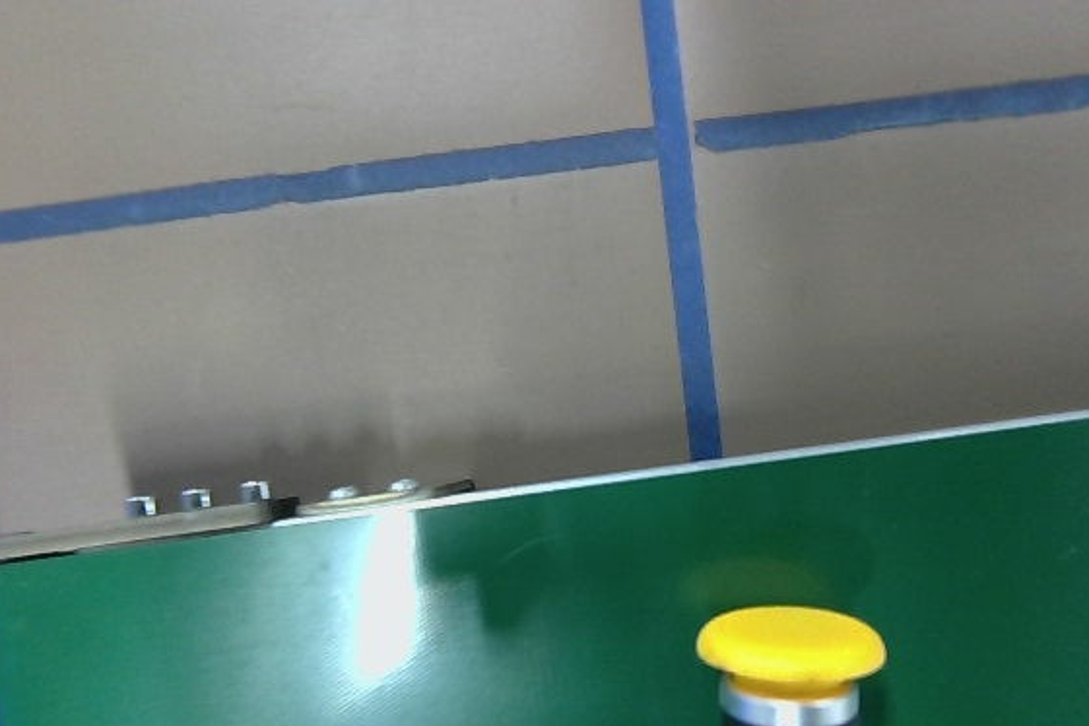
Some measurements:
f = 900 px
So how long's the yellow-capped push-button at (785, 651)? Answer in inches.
1.6 in.

